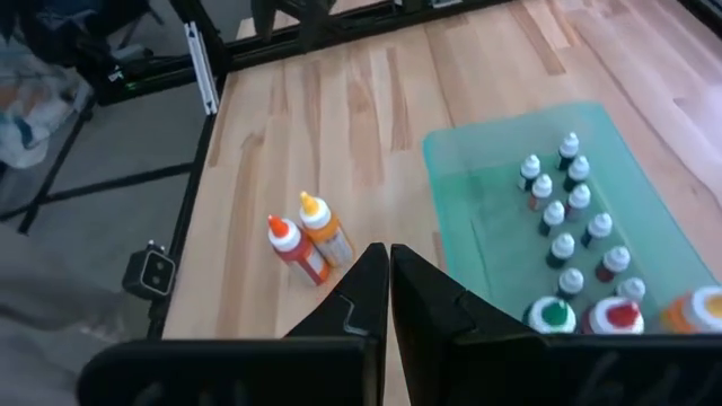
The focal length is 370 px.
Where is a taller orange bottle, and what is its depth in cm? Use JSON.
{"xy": [322, 224], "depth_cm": 34.4}
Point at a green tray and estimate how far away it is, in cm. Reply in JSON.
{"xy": [494, 246], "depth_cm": 38.5}
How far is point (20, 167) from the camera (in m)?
2.268
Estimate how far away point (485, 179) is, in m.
0.433
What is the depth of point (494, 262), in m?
0.375
